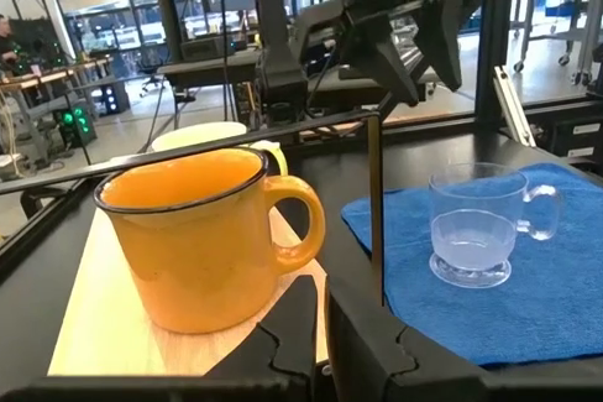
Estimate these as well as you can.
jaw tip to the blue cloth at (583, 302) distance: 28.3 cm.
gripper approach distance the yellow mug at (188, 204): 10.5 cm.
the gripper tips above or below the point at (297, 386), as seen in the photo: Above.
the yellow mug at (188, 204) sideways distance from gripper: Left: 6.0 cm.
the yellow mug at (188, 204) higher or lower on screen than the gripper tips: Higher.
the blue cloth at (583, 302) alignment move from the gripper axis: Right: 21.1 cm, then down: 9.7 cm.
